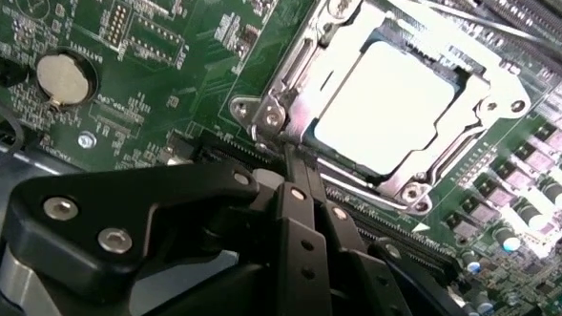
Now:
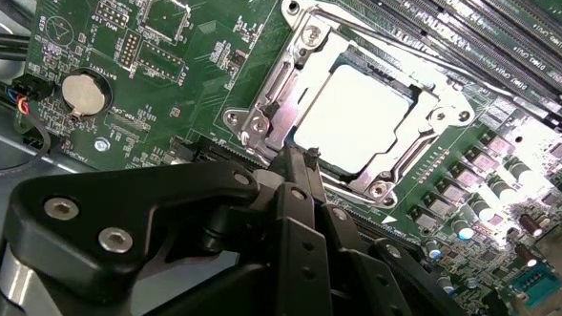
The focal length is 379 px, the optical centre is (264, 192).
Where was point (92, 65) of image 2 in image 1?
[72, 44]
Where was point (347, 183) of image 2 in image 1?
[376, 186]
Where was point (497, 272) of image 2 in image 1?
[542, 287]
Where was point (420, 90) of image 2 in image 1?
[468, 74]
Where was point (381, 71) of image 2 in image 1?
[421, 50]
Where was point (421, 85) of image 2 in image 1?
[469, 68]
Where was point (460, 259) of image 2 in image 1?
[500, 272]
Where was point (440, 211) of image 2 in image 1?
[482, 218]
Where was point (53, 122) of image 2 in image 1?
[29, 114]
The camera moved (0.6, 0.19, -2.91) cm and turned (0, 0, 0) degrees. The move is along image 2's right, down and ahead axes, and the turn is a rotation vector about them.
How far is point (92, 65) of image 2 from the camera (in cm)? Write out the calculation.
Same point in image 1: (72, 44)
Lens distortion: small
Without the rotation = (72, 44) rotated by (0, 0, 0) degrees = (72, 44)
Shift in y = 44 - 65 = -21 px
Pixels from centre = 44 - 192 = -148 px
Depth = (focal length * move down - pixels from centre * move ahead) / shift = (379 * 0.19 - (-148) * (-2.91)) / (-21) = (72.01 - 430.68) / (-21) = -358.67 / (-21) = 17.1 cm
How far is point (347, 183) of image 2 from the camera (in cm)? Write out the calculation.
Same point in image 1: (376, 186)
Lens distortion: small
Without the rotation = (376, 186) rotated by (0, 0, 0) degrees = (376, 186)
Shift in x = 376 - 347 = 29 px
Pixels from centre = 376 - 264 = 112 px
Depth = (focal length * move right - pixels from centre * move ahead) / shift = (379 * 0.6 - 112 * (-2.91)) / 29 = (227.4 - (-325.92)) / 29 = 553.32 / 29 = 19.1 cm
